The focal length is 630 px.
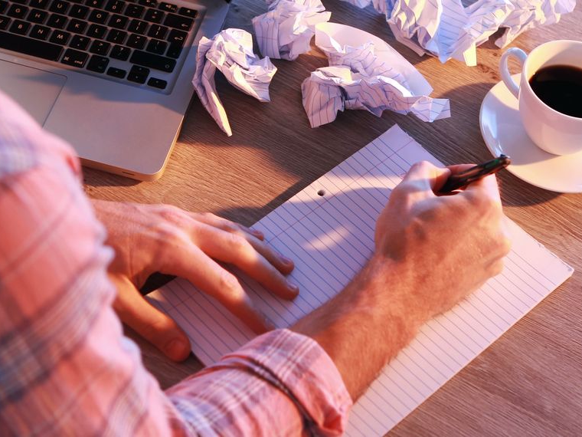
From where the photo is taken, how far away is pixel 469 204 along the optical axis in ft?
2.32

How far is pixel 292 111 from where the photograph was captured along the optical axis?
0.85 metres

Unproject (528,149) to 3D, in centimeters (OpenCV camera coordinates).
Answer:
(31, -9, 80)

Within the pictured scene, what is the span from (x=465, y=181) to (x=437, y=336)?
7.3 inches

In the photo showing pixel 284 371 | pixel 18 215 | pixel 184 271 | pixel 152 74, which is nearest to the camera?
pixel 18 215

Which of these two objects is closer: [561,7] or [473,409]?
[473,409]

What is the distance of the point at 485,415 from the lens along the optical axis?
0.66m

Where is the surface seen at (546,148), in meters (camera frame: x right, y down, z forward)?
(0.33, -0.09, 0.78)

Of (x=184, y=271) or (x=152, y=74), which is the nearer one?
(x=184, y=271)

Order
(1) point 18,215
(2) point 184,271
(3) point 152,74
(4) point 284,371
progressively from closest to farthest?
(1) point 18,215, (4) point 284,371, (2) point 184,271, (3) point 152,74

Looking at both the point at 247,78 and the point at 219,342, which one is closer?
the point at 219,342

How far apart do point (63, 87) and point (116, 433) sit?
0.53 m

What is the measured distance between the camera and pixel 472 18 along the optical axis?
88 cm

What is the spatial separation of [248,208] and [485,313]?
311 mm

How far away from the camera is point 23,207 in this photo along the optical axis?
1.16ft

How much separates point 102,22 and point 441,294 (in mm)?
565

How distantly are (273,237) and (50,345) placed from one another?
15.7 inches

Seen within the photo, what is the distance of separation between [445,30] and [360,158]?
0.82 feet

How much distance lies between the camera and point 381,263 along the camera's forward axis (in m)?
0.70

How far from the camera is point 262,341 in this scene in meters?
0.61

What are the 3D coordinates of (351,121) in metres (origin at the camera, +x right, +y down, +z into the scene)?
(0.08, -0.13, 0.85)

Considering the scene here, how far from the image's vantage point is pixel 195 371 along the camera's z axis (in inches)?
26.8

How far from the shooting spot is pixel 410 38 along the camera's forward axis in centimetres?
90
